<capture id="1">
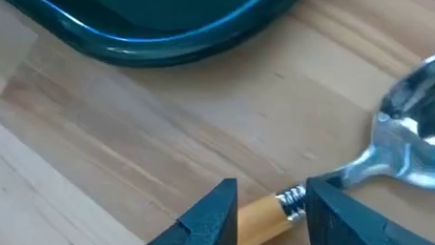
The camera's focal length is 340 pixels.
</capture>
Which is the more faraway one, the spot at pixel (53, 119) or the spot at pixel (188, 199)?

The spot at pixel (53, 119)

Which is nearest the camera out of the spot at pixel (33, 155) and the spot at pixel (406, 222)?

The spot at pixel (406, 222)

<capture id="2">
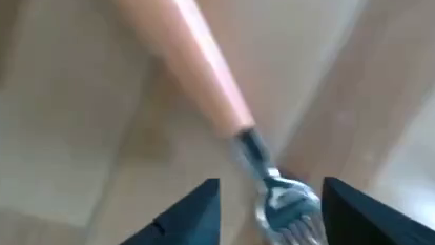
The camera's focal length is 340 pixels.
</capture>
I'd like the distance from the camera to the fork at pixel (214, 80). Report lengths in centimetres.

Approx. 10.4 cm

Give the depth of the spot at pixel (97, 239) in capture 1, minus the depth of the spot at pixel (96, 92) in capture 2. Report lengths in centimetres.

3.7 cm

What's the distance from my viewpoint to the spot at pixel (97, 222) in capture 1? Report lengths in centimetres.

Approx. 14.4 cm

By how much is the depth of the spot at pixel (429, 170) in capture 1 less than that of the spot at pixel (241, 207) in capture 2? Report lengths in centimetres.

2.2 cm

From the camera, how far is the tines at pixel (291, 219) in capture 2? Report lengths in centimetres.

Approx. 13.3 cm

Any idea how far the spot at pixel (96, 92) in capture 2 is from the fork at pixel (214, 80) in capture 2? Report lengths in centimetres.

Approx. 3.6 cm

